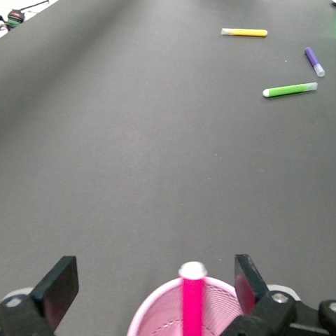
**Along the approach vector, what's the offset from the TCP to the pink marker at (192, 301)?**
Around 1.9 centimeters

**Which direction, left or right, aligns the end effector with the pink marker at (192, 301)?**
Right

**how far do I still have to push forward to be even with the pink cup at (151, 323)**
Around 5.8 centimeters

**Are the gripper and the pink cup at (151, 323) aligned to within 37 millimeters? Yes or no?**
No

